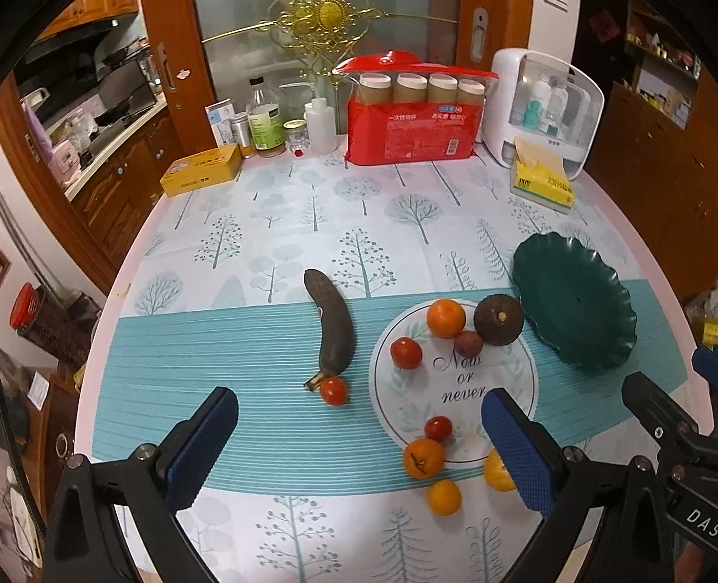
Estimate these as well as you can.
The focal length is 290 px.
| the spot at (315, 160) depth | 576 mm. |
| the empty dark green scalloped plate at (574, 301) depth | 342 mm. |
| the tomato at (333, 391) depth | 271 mm. |
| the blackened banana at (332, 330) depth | 305 mm. |
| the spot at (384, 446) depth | 257 mm. |
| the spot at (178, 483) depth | 57 mm. |
